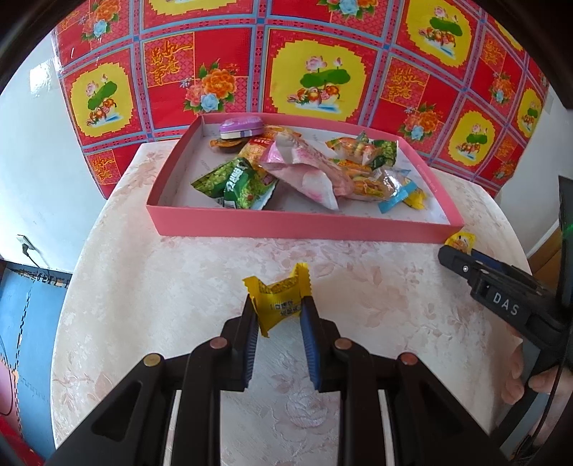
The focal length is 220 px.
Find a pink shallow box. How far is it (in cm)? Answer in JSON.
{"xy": [304, 225], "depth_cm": 15.0}
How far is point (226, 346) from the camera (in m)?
0.08
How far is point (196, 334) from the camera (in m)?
0.12
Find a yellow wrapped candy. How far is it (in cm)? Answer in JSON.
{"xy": [278, 299], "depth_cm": 10.6}
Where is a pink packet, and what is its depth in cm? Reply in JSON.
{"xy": [308, 172], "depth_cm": 14.2}
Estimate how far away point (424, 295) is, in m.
0.15
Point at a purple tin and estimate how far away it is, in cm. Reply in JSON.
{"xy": [241, 126], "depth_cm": 19.6}
